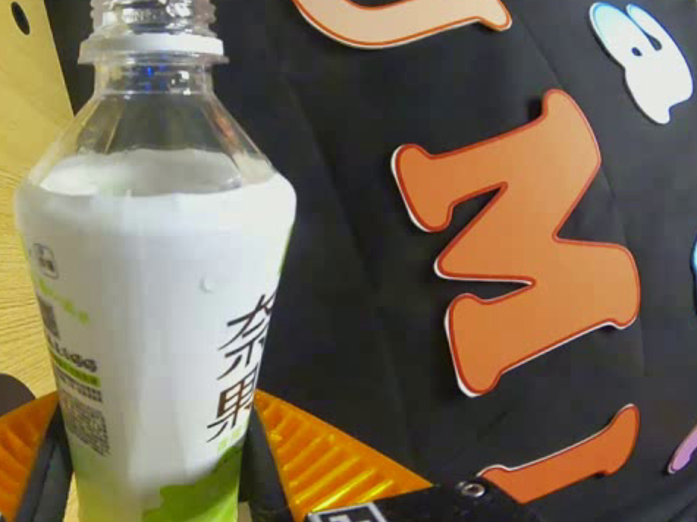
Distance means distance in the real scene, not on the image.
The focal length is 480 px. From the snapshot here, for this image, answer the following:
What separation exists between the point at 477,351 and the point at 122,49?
612 mm

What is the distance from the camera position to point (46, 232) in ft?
0.224

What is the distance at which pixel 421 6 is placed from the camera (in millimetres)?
587

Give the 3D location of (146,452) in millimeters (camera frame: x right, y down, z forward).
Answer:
(-41, 53, 96)

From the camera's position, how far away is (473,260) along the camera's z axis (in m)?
0.611

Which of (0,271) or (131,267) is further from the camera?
(0,271)

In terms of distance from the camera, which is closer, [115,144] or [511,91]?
[115,144]

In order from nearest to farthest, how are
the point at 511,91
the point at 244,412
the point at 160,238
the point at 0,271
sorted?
1. the point at 160,238
2. the point at 244,412
3. the point at 0,271
4. the point at 511,91

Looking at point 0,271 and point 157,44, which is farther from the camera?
point 0,271

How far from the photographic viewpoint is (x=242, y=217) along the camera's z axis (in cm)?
8.0

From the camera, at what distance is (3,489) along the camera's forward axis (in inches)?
2.91

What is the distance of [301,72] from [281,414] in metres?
0.550

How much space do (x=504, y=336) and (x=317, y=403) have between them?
0.263 m

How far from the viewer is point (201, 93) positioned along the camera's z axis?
86 mm

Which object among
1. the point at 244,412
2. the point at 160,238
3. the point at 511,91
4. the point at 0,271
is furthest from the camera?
the point at 511,91

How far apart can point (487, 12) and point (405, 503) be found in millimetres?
719

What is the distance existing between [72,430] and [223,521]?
64mm

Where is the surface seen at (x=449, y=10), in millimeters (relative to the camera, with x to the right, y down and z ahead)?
(183, -384, 595)

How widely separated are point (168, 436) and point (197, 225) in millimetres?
58

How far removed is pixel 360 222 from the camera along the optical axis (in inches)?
23.50

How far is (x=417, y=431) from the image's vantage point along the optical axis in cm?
61.1

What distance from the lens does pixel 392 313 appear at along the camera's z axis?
0.604 meters

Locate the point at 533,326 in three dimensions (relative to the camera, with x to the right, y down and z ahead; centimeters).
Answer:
(26.6, 10.7, 62.1)
